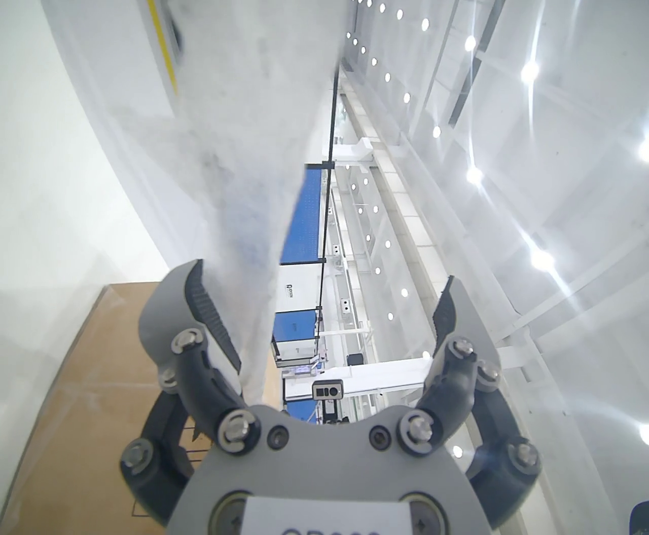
Query: does the camera sit more than 110 cm from the spot at pixel <314, 200>
(Y/N)
Result: Y.
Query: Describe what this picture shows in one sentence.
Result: A grey two-fingered gripper points into a bright white indoor space with many ceiling lights, with a brown cardboard surface to the left and a blurry whitish object close to the camera.
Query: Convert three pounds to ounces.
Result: Three pounds is 48 ounces.
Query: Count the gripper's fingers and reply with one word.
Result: Two
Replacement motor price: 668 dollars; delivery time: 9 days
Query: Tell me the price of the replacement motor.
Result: The replacement motor costs 668 dollars.
Query: distance camera the spot at pixel <554, 479>
Result: 323.4 cm.
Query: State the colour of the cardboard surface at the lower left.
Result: The cardboard surface is brown.
Query: Give me the direct distance from the point located at <90, 354> to the spot at pixel <304, 505>.
Result: 27.8 cm.
Query: Less than 42 cm between the lens and the point located at <90, 354>? (Y/N)
Result: Y.
